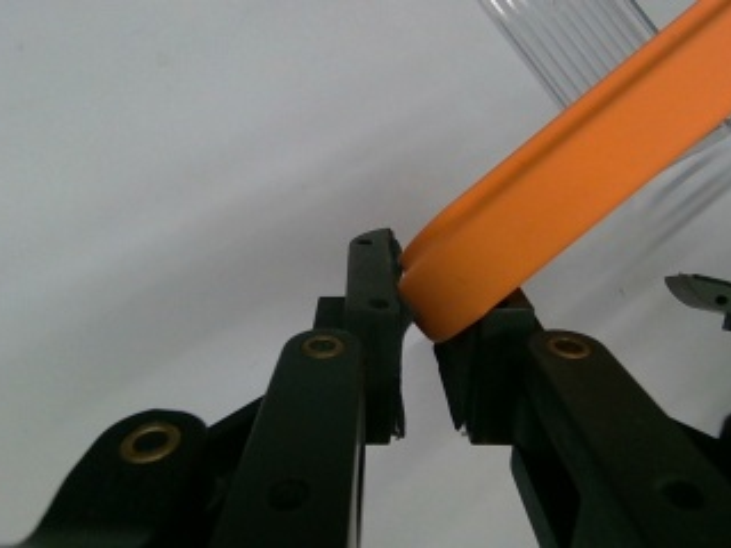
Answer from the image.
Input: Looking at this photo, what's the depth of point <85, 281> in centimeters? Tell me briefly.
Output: Somewhere near 22.3 cm.
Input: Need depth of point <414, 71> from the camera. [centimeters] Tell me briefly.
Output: Looks like 28.5 cm.
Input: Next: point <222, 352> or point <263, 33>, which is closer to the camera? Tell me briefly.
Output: Looks like point <222, 352>.
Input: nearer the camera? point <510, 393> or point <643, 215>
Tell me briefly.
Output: Point <510, 393> is closest.
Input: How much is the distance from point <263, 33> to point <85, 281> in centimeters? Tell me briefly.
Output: Best guess: 15.9 cm.
